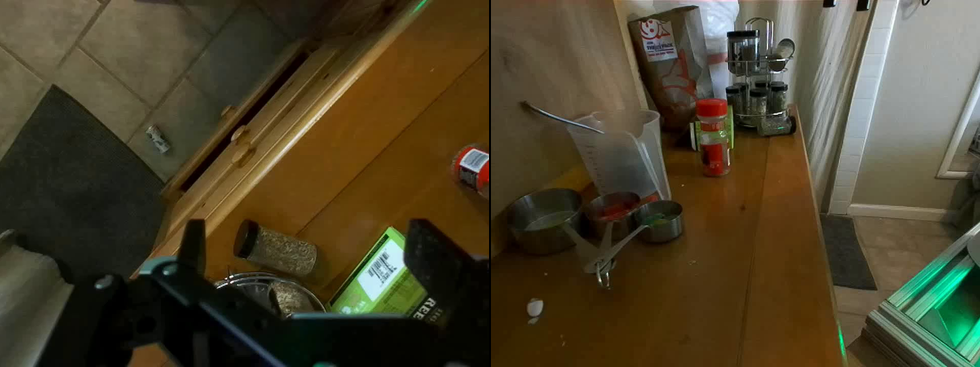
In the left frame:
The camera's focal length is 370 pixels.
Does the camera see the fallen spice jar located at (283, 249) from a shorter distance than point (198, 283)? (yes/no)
no

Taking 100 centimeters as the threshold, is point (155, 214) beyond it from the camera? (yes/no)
yes

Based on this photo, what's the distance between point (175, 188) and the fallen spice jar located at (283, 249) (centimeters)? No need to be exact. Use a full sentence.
As the crow flies, point (175, 188) to the fallen spice jar located at (283, 249) is 85 centimeters.

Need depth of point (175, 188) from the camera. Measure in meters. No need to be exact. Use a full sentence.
The depth of point (175, 188) is 1.23 meters.

